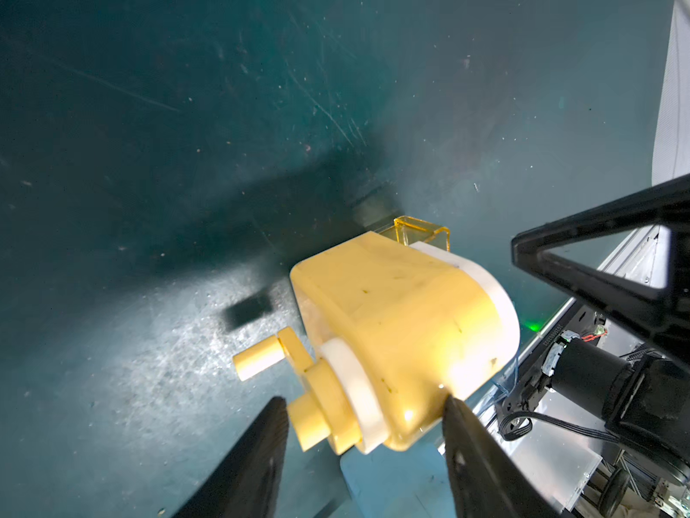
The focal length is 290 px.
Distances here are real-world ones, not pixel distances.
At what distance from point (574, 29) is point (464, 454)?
0.269 metres

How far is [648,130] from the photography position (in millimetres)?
294

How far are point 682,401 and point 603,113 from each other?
0.776 feet

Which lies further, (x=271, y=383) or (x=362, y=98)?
(x=271, y=383)

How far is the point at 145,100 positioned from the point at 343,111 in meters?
0.075

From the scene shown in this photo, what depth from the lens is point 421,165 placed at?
0.163 metres

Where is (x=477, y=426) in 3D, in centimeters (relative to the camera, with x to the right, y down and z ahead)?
(3.6, 4.2, 7.6)

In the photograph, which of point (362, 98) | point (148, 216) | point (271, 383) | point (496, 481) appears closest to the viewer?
point (496, 481)

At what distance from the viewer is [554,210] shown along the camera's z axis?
0.245 m

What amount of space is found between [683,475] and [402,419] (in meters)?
0.305

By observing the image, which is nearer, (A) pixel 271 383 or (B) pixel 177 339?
(B) pixel 177 339

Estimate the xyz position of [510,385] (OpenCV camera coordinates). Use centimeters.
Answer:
(17.2, 12.2, 28.9)

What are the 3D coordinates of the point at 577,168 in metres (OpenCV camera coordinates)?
(0.211, -0.077, 0.245)

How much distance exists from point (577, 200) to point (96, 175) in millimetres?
343

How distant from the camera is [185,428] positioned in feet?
0.466

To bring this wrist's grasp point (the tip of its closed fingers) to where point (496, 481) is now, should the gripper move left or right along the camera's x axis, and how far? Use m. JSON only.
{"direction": "right", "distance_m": 0.025}

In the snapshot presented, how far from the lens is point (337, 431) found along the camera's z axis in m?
0.084

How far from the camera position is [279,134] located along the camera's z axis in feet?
0.409

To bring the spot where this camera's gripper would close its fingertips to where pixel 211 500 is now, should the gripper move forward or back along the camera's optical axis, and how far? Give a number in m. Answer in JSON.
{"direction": "back", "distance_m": 0.035}

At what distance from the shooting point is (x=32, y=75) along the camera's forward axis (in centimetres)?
9.0

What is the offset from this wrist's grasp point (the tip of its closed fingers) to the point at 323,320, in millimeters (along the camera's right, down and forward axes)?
(-15, -27, 12)

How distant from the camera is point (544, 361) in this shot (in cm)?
30.2

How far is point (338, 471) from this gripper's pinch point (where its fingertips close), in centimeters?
13.6

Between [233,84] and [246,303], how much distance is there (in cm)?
8.5

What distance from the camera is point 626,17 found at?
21.9 cm

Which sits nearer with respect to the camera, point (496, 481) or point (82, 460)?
point (496, 481)

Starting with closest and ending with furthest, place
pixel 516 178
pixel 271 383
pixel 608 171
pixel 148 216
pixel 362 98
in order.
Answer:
pixel 148 216 → pixel 362 98 → pixel 271 383 → pixel 516 178 → pixel 608 171
